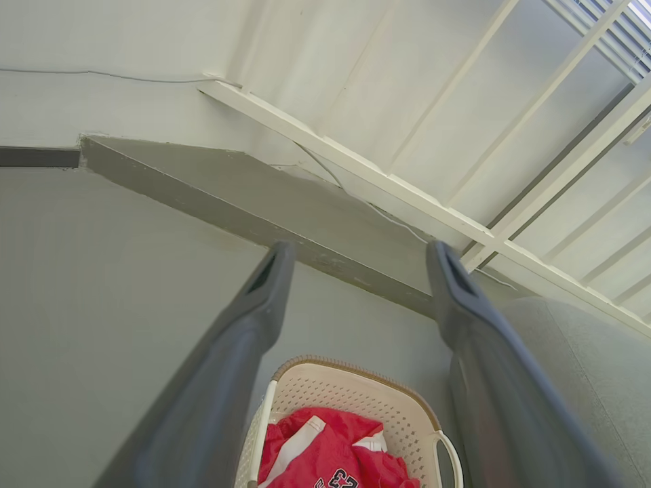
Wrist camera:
Which sits closer to the camera, pixel (75, 33) or pixel (211, 27), in this frame?
pixel (75, 33)
Pixel (584, 409) and pixel (553, 188): which one is nearer to the camera?
pixel (584, 409)
Distance of pixel (124, 169) relative to pixel (222, 350), in cm? No need to be exact. Digits only.
77
what's the real distance pixel (75, 33) to pixel (424, 173)
Answer in cm. No need to be exact. Digits only.
88
Distance from camera to pixel (222, 350): does it exceed 16 cm? True or false?
false
How far from the camera would you say pixel (124, 169) is, in cm? No need to be exact. Digits only.
71
depth from camera for pixel (424, 173)
Answer in cm. No need to be exact. Digits only.
103
